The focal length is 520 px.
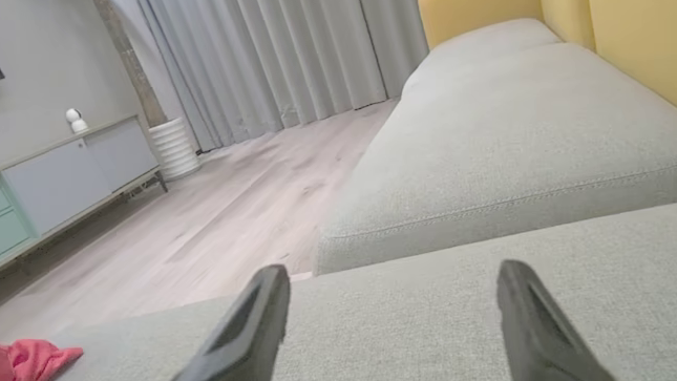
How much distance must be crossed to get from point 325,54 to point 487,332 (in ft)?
12.541

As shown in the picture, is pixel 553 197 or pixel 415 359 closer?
pixel 415 359

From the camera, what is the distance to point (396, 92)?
3.941m

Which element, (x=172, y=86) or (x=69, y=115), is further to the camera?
(x=172, y=86)

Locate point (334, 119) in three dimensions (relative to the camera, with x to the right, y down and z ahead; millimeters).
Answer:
(-24, -519, 3878)

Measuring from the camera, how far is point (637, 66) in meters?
1.012

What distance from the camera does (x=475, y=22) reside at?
2806 millimetres

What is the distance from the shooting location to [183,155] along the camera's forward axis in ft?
12.061

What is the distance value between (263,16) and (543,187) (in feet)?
12.074

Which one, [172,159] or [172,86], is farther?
[172,86]

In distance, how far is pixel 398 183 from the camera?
2.471 ft

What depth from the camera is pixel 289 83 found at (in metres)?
4.110

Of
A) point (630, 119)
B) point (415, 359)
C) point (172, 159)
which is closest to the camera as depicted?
point (415, 359)

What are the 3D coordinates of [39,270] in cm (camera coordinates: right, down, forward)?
(-141.0, 38.2, 253.7)

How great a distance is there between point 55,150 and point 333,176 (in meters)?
1.378

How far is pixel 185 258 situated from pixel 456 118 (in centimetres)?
134.0

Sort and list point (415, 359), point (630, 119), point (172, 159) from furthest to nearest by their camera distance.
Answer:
1. point (172, 159)
2. point (630, 119)
3. point (415, 359)

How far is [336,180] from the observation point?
230.6 centimetres

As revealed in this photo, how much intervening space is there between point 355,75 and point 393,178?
3.310 meters

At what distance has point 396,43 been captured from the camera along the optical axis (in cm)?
382.5

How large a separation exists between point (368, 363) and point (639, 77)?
957 millimetres

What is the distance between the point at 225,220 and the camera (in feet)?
7.472

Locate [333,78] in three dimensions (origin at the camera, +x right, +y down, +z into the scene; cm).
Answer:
(-3.2, -84.3, 401.9)
